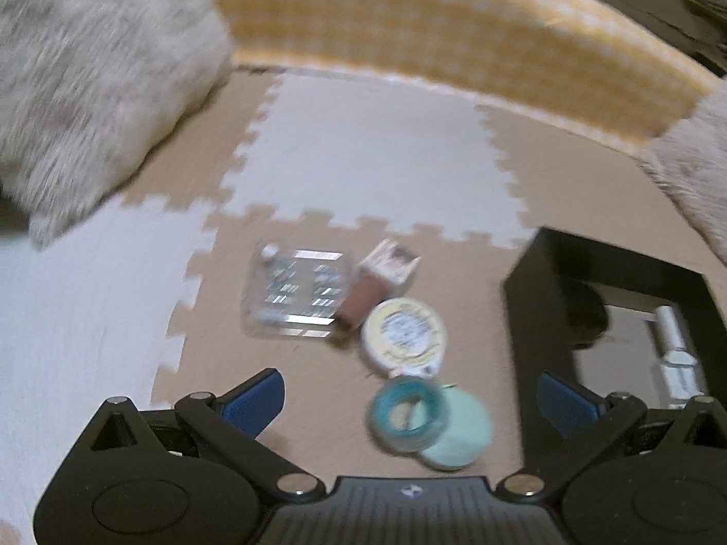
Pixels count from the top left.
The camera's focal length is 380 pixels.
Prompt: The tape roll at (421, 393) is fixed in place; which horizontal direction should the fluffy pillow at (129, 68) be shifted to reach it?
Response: right

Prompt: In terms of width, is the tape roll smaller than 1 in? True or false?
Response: false

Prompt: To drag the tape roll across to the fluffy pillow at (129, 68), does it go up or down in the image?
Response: up

